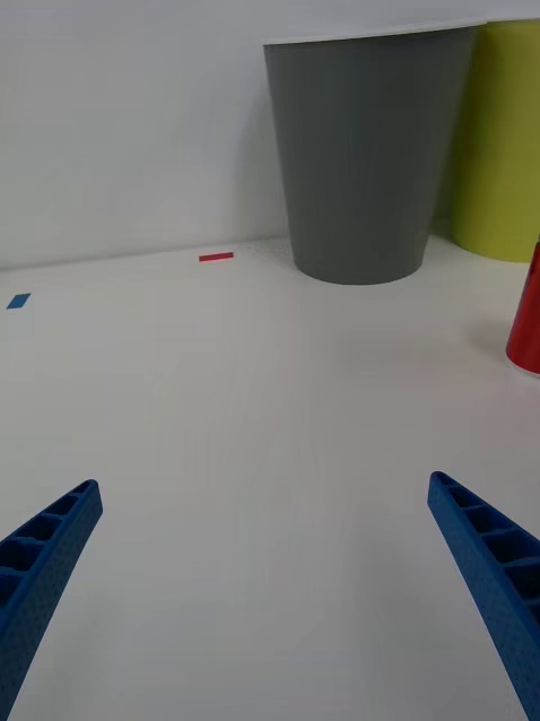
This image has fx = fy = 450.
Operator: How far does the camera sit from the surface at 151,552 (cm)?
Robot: 24.6 centimetres
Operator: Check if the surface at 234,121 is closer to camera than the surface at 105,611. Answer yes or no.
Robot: no
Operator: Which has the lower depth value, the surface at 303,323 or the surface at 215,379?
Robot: the surface at 215,379
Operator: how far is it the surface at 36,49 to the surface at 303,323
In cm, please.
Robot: 40.6 centimetres
